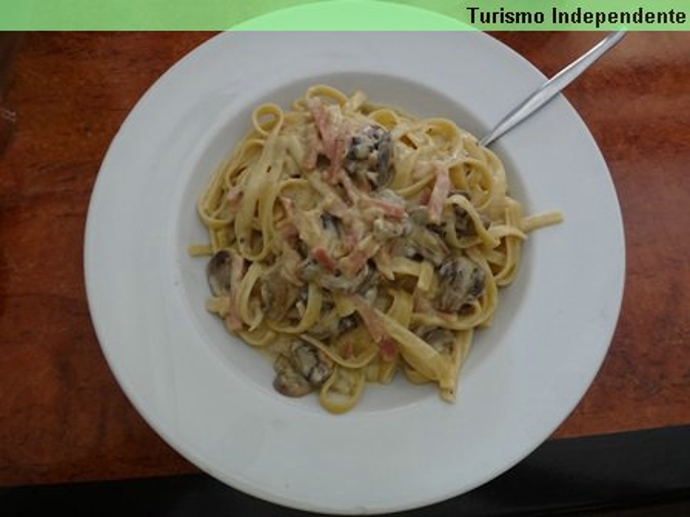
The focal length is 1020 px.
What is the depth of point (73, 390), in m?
0.54
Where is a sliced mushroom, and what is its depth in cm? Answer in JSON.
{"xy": [371, 156], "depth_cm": 52.2}
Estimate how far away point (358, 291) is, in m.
0.52
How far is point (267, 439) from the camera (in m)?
0.47
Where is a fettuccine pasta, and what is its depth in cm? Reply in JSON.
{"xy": [358, 245], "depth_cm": 50.9}
